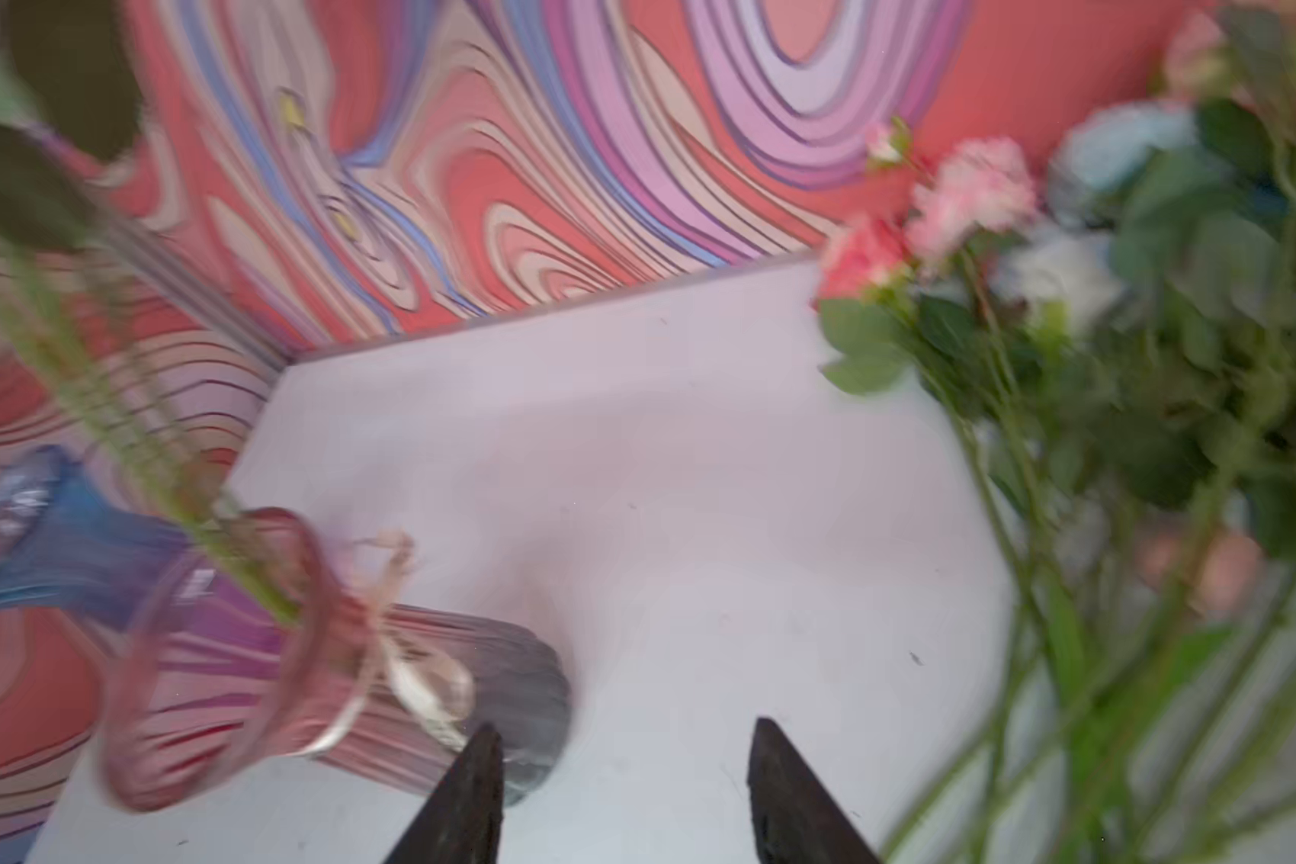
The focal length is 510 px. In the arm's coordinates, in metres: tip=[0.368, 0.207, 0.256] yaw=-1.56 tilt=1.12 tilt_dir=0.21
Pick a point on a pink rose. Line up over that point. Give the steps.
Pink rose: pixel (861, 261)
Where the gripper would land: (778, 808)
Gap right in the image ≈ 0.124 m
Gap up in the image ≈ 0.308 m
Image right, in the arm's axes = (cos(yaw), sin(yaw)) = (cos(-1.56), sin(-1.56)) = (0.011, -1.000)
Image up, in the arm's axes = (-sin(yaw), cos(yaw)) = (1.000, 0.011)
Move = gap right × image right + gap up × image up = 0.124 × (0.011, -1.000) + 0.308 × (1.000, 0.011) = (0.309, -0.121) m
Target = tip + move = (0.368, 0.207) + (0.309, -0.121) = (0.677, 0.086) m
Distance to move = √(0.309² + (-0.121)²) = 0.332 m
Lined up already (within 0.02 m)? 0.332 ≥ 0.02, so no
